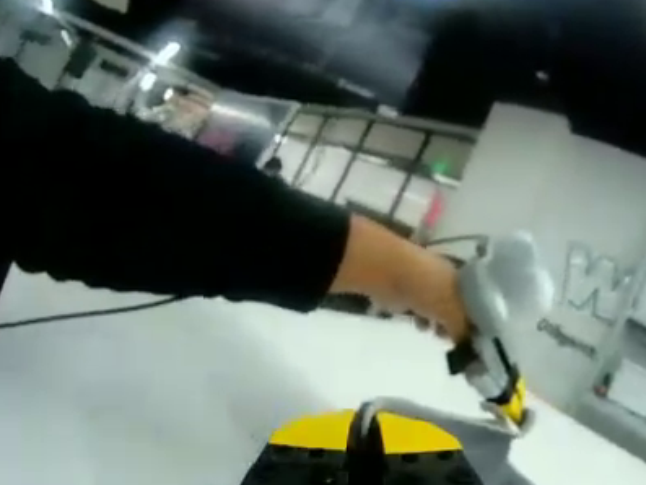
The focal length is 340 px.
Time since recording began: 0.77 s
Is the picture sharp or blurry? The picture is blurry, and many of the details are smeared.
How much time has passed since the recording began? 0.77 s have passed since the recording began.
camera to the spot at pixel [484, 212] distance pls
Give it in centimetres. It's 263 centimeters away.
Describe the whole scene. An arm in a black sleeve reaches across a large indoor space, with the hand at a grey device that has black and yellow parts. A broad white surface lies below, and a black and yellow object is at the bottom edge. Behind are a pale wall with large lettering, a framed partition and a dark ceiling with bright lights.
Which has the larger depth value, the point at [122, 402] or the black sleeve at [90, 199]? I think the point at [122, 402].
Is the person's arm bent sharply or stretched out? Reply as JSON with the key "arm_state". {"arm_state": "stretched out"}
In terms of depth, which comes first from the camera: the spot at pixel [147, 319] or the spot at pixel [596, 163]? The spot at pixel [147, 319].
